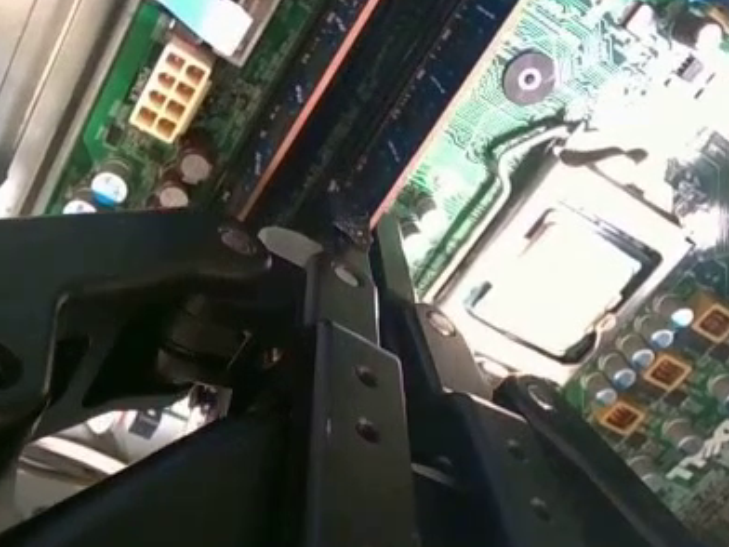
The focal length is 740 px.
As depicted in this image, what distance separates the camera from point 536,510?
3.32 inches

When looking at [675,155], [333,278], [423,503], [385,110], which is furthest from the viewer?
[675,155]

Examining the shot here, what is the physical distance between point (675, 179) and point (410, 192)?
0.215 feet

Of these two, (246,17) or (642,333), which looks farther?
(642,333)

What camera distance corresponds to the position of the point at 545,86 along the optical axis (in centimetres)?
16.7

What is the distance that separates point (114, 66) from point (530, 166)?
0.097 m

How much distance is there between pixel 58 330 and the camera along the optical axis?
3.21 inches

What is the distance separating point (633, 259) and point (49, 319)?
150 millimetres

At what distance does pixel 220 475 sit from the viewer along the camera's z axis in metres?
0.076

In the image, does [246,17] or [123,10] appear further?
[123,10]

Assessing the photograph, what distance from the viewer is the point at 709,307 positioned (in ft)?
0.640

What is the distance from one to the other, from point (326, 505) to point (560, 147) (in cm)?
12.6

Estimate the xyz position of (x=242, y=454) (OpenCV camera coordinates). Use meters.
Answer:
(-0.013, 0.020, 0.080)

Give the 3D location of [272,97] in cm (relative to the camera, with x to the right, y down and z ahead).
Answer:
(-2.0, -3.7, 15.5)

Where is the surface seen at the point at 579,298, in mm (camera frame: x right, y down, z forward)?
(55, 6, 192)

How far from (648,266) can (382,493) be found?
13.6 cm

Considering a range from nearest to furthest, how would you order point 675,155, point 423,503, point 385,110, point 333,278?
point 423,503
point 333,278
point 385,110
point 675,155

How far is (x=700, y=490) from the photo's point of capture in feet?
0.788

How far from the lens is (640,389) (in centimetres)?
20.9

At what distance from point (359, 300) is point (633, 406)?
0.123 meters

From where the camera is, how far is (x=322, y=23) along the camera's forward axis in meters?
0.146

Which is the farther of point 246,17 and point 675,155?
point 675,155

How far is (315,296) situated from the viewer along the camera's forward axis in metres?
0.114
